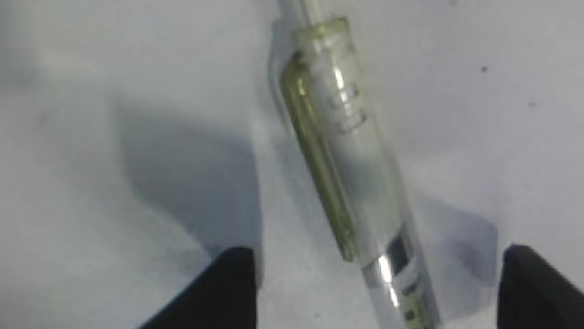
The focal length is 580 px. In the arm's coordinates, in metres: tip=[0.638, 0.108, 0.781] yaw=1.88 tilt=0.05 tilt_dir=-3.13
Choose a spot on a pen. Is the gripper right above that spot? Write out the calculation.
Pen: at (360, 214)
Going straight down, the gripper lands at: (377, 289)
Error right in the image ~ -0.003 m
Error up in the image ~ 0.019 m
Image right, in the arm's axes = (cos(yaw), sin(yaw)) = (cos(1.88), sin(1.88)) = (-0.304, 0.953)
Image up, in the arm's axes = (-sin(yaw), cos(yaw)) = (-0.953, -0.304)
Move = error right * image right + error up * image up = -0.003 * (-0.304, 0.953) + 0.019 * (-0.953, -0.304) = (-0.017, -0.009) m
New position = tip + move = (0.638, 0.108) + (-0.017, -0.009) = (0.621, 0.099) m
Length of the move = sqrt((-0.017)**2 + (-0.009)**2) = 0.019 m
Lined up (within 0.02 m)? 0.019 < 0.02, so yes
